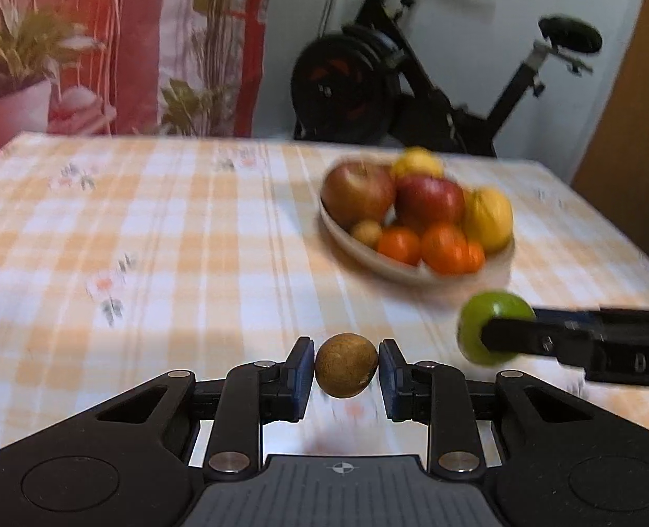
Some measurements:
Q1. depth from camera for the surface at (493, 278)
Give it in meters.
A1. Looks like 0.339 meters.

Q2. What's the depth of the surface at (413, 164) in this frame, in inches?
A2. Roughly 14.9 inches.

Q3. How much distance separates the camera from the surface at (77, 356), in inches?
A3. I'd say 8.2 inches.

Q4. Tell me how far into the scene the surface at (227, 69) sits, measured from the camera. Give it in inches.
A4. About 34.0 inches from the camera.

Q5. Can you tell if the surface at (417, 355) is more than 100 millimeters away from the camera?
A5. yes

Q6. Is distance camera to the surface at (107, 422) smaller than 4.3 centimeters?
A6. no

